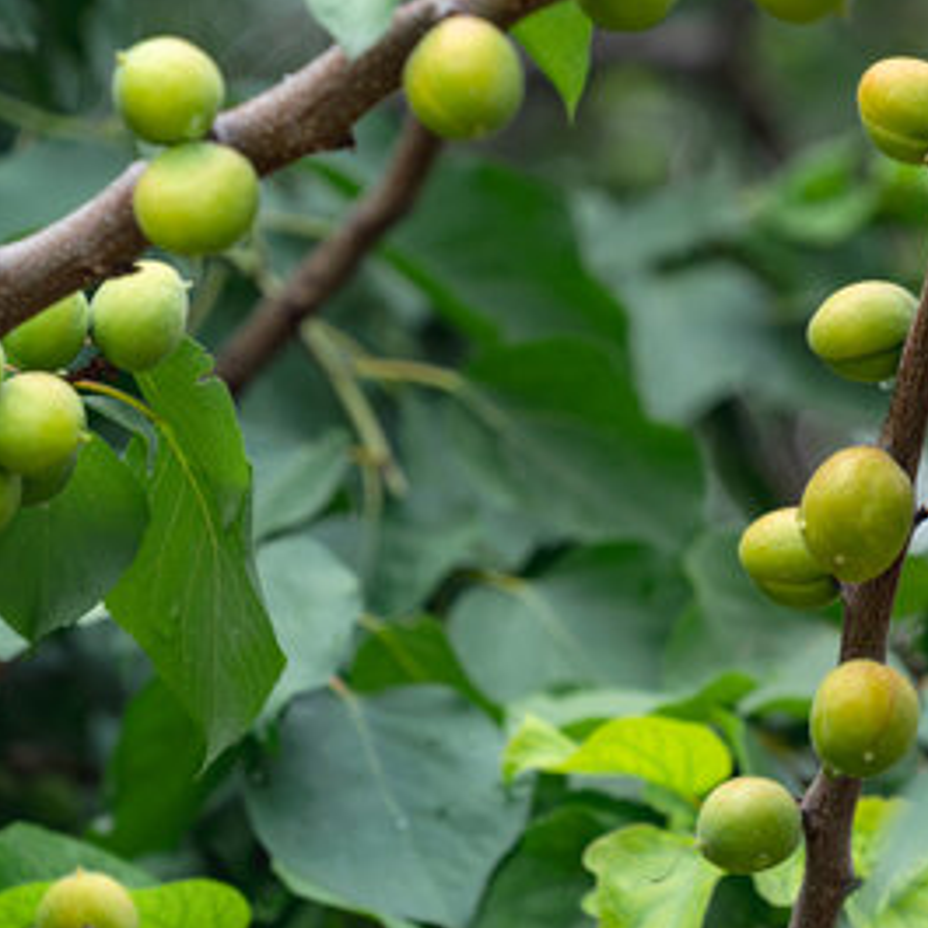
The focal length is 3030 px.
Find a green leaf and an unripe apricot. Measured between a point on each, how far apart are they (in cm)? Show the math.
Green leaf: pixel (201, 558), depth ≈ 74.7 cm
Unripe apricot: pixel (856, 513), depth ≈ 66.3 cm
Gap across the image ≈ 16.1 cm
Depth gap = 74.7 - 66.3 = 8.4 cm
Distance = √(gap across the image² + depth gap²) = √(16.1² + 8.4²) = 18.2 cm
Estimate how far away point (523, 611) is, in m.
1.058
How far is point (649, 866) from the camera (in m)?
0.775
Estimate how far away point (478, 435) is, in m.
1.130
